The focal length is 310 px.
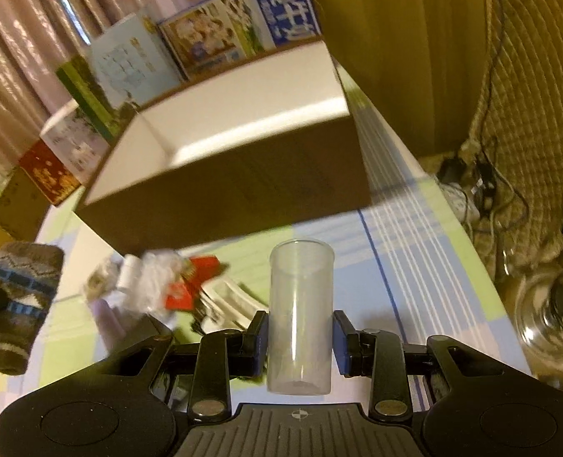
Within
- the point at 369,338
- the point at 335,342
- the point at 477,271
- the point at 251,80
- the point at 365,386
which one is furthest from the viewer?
the point at 251,80

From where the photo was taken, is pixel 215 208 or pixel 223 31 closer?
pixel 215 208

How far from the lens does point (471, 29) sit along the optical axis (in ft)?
1.897

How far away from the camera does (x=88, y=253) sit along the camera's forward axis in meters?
0.476

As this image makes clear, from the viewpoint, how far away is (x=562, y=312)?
25.6cm

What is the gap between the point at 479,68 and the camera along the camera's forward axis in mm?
666

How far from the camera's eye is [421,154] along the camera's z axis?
2.892 ft

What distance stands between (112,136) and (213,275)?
444 millimetres

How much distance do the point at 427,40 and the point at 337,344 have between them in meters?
0.790

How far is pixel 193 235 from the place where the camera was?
36.2 centimetres

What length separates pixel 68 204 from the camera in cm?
63.6

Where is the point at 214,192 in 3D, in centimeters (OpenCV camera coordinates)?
(-6.7, -3.6, 30.6)

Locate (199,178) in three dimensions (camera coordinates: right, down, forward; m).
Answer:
(-0.078, -0.049, 0.290)

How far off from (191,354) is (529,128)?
76.1 centimetres

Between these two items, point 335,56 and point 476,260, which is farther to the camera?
point 335,56

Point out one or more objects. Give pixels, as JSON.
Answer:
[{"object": "clear cup", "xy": [301, 318]}]

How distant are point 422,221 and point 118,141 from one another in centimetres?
44.5

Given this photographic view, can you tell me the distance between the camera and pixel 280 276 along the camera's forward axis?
0.132 m
